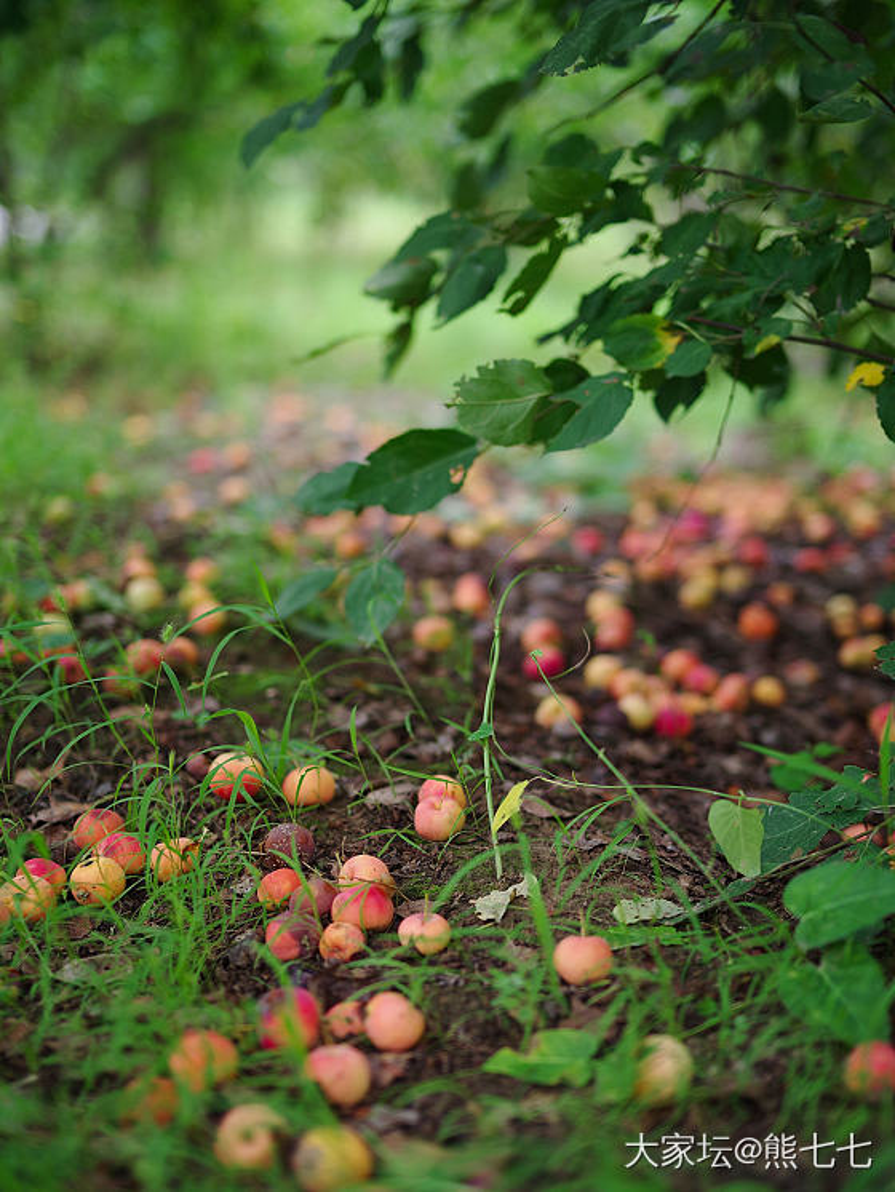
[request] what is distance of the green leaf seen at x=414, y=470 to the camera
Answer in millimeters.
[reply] It's roughly 799 millimeters from the lens.
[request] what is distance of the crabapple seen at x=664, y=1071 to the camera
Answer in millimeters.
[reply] It's roughly 598 millimeters from the lens.
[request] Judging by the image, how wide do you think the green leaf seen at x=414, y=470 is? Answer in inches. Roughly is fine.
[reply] roughly 2 inches
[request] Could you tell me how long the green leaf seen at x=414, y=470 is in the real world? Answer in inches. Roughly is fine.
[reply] Around 4 inches long.
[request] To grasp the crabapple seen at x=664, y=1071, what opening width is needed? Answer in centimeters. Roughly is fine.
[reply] Just about 4 centimeters.
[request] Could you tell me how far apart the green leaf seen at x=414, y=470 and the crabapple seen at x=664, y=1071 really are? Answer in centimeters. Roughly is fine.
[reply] Just about 40 centimeters.
